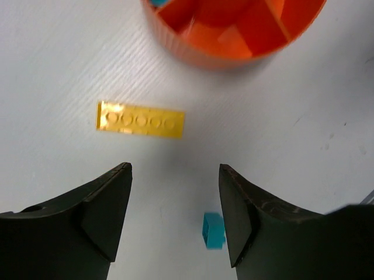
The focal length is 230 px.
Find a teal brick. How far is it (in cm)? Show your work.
Position in the image: (214, 230)
Edges: (213, 212), (213, 249)
Apparent size = 249 - 212 = 37 px
Actual size ≈ 4.3 cm
Depth = focal length × actual size / apparent size = 230 × 4.3 / 37 = 26.7 cm
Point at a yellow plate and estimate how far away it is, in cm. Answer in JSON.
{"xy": [140, 119], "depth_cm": 25.7}
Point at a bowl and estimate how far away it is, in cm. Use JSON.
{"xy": [187, 49], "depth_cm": 17.6}
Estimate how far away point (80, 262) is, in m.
0.078
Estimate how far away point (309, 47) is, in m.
0.268
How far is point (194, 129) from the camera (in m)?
0.273
